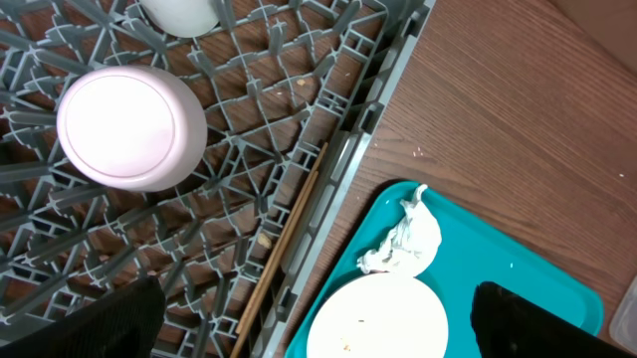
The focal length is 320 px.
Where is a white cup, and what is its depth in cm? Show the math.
Location: (131, 117)
Edge pixels: (131, 66), (131, 190)
Size in pixels = 190 - 66 = 124 px
Actual size ≈ 10.2 cm
Depth = focal length · actual size / size in pixels = 320 · 10.2 / 124 = 26.3 cm
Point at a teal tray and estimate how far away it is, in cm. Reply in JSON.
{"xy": [481, 257], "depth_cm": 44.1}
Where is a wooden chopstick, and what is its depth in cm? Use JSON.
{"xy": [251, 311], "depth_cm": 37.8}
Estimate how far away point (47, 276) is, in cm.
33.9
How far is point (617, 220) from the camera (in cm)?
48.1
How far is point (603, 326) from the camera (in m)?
0.50
